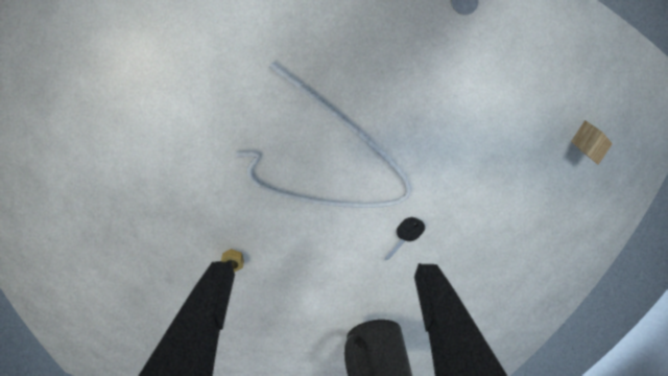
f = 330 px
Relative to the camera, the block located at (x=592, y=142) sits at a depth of 23.1 centimeters.
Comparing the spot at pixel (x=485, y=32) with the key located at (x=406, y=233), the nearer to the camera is the spot at pixel (x=485, y=32).
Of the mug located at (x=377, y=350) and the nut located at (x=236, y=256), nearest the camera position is the nut.
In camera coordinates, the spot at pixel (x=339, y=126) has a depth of 23.6 centimeters.
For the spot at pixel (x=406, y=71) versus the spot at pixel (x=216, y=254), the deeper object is the spot at pixel (x=216, y=254).
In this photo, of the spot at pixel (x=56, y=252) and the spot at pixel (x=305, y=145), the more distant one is the spot at pixel (x=56, y=252).
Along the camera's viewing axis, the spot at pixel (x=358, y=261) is 31.3 centimeters out.
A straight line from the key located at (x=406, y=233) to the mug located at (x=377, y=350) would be 14.7 centimeters long.
